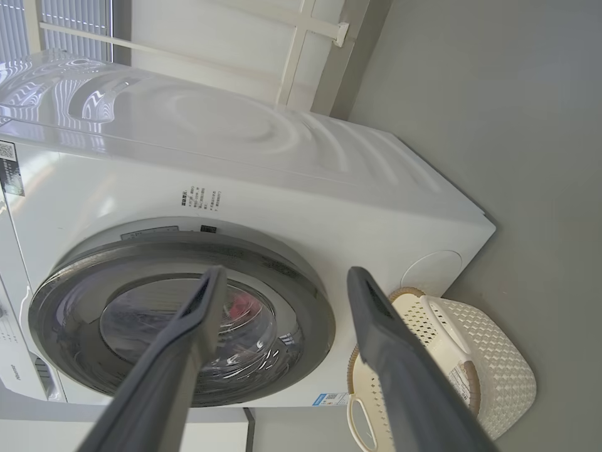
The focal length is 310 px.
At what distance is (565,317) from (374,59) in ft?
2.96

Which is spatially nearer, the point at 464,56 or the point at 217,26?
the point at 464,56

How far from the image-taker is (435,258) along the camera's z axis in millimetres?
509

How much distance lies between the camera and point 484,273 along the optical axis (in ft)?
1.74

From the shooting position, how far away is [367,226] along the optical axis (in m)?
0.44

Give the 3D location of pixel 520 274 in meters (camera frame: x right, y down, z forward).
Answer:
(0.324, 0.073, 0.471)

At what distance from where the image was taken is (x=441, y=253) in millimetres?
504

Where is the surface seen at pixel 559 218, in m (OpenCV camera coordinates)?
(0.348, -0.010, 0.435)

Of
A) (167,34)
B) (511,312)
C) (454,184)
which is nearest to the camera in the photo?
(511,312)

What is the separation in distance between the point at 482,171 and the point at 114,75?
68.6 cm

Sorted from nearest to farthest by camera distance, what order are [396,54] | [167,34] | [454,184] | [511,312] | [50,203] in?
[50,203]
[511,312]
[454,184]
[396,54]
[167,34]

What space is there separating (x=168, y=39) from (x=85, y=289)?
1142mm

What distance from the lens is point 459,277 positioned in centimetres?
57.2

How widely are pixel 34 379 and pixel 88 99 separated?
1.697ft

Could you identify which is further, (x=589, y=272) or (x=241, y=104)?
(x=241, y=104)

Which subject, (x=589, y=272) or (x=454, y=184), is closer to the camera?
(x=589, y=272)

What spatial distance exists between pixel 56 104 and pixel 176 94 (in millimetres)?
224

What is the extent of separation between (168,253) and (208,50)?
1125mm

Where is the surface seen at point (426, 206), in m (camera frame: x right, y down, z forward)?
(0.184, -0.028, 0.476)

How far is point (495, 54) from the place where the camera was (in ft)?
1.93

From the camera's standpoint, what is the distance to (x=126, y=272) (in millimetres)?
374

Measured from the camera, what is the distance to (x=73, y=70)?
520mm

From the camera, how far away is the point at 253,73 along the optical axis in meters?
1.28
